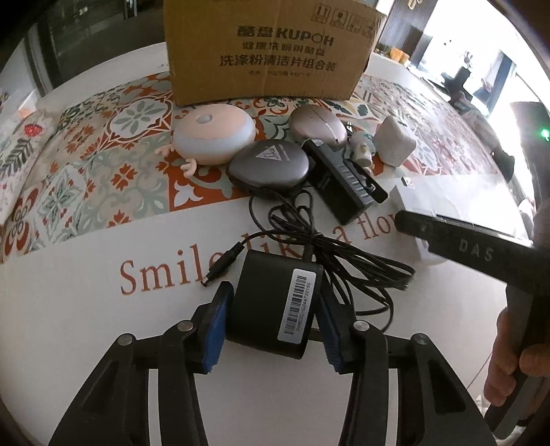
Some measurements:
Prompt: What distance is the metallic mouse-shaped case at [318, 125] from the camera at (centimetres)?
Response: It's about 16.9 cm away.

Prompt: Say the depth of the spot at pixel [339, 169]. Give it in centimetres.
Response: Depth: 14.8 cm.

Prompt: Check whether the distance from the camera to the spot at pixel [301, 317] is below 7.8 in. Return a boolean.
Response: True

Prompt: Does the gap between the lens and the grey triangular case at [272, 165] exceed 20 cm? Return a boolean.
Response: False

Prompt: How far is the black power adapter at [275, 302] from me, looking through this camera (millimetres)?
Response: Maybe 99 mm.

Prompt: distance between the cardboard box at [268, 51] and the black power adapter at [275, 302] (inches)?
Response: approx 8.7 in

